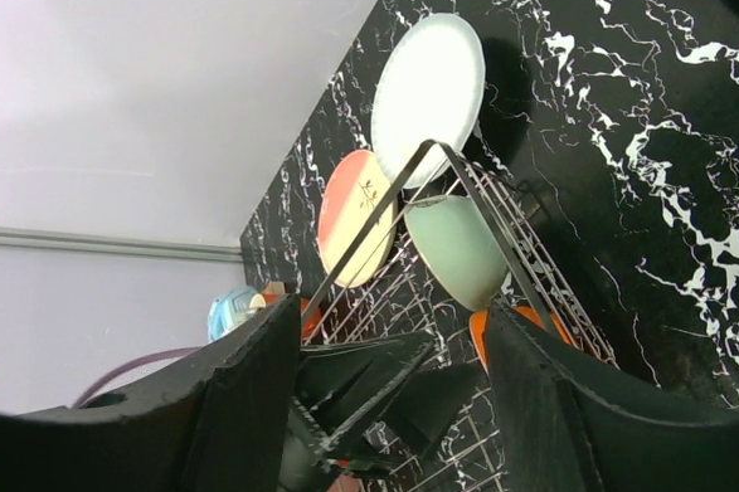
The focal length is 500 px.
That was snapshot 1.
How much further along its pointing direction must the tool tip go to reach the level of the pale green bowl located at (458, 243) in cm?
Approximately 18.6cm.
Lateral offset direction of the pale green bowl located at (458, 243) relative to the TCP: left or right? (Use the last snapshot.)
My answer: right.
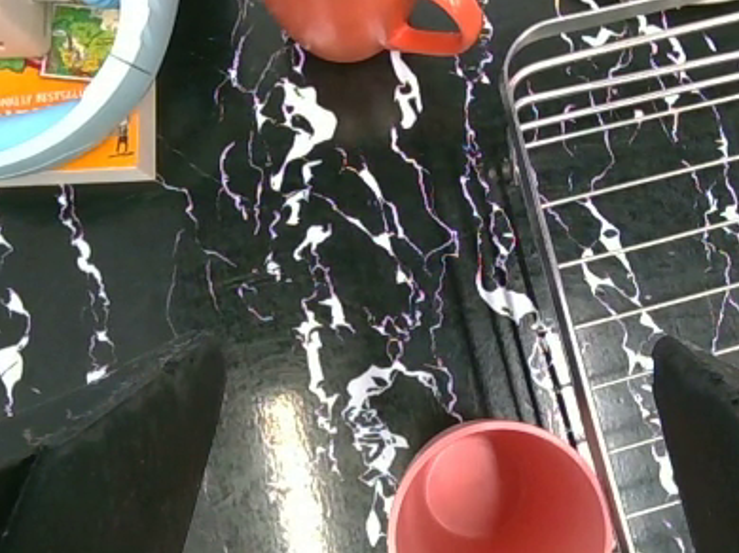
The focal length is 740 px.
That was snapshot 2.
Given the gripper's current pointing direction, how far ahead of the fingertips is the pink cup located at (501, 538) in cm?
Approx. 3.6cm.
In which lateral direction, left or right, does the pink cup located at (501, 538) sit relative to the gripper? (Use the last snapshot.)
Easy: right.
